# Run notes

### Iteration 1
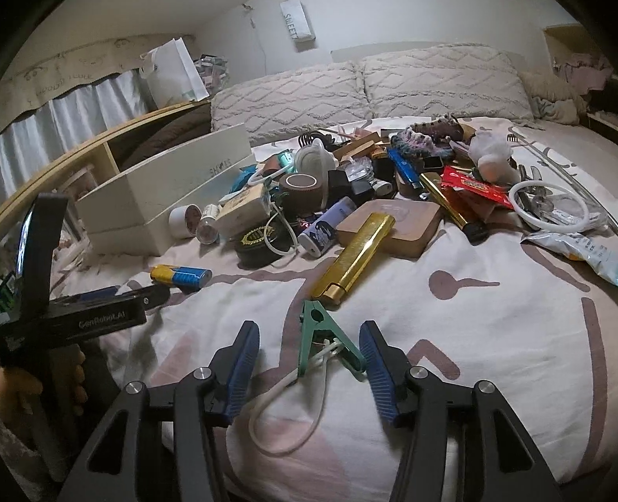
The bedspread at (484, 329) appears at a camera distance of 85 mm.
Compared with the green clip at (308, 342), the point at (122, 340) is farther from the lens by 50 mm.
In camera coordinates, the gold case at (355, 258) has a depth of 150 mm.

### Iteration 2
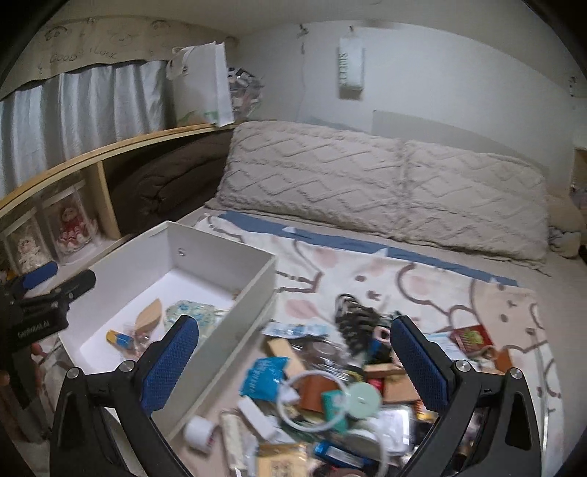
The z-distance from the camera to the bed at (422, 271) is 439 mm.
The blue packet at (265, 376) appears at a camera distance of 253 mm.
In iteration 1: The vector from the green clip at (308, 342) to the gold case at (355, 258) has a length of 65 mm.
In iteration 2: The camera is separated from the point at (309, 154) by 722 mm.
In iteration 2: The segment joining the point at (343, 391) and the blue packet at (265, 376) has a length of 98 mm.
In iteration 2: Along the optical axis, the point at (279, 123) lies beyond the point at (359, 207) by 102 mm.
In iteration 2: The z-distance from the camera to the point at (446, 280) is 414 mm.
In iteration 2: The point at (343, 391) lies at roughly 223 mm from the camera.
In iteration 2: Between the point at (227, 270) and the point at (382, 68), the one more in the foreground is the point at (227, 270).
